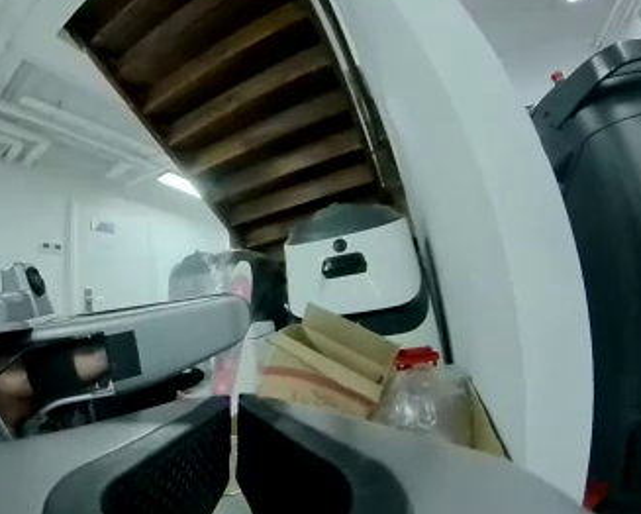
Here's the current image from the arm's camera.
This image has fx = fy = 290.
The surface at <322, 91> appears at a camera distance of 1.62 m.
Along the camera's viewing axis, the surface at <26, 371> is 0.07 m out.
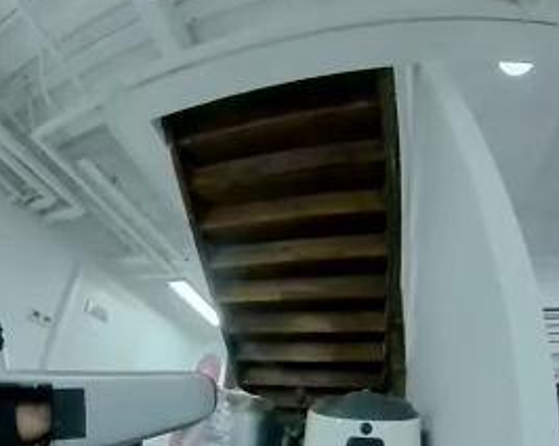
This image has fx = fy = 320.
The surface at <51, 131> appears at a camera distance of 1.60 m.
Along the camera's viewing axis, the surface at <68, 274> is 2.31 m out.
